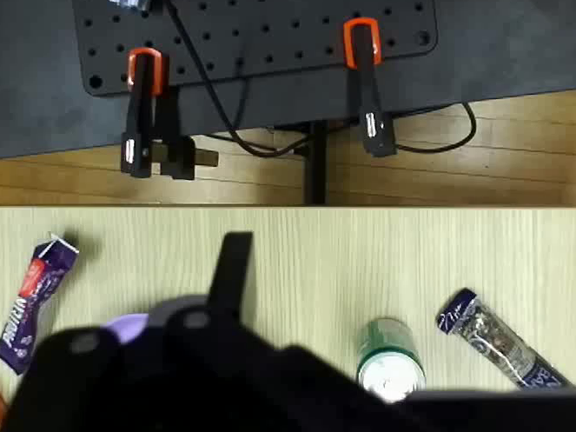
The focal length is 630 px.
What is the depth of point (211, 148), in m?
1.375
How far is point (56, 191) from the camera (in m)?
1.405
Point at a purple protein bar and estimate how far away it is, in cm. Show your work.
Position in the image: (56, 255)
Edge pixels: (6, 363), (61, 239)
Apparent size = √((61 − 6)² + (363 − 239)²) = 136 px
True size ≈ 13.9 cm
Depth = focal length × true size / apparent size = 630 × 13.9 / 136 = 64.4 cm
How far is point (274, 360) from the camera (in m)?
0.095
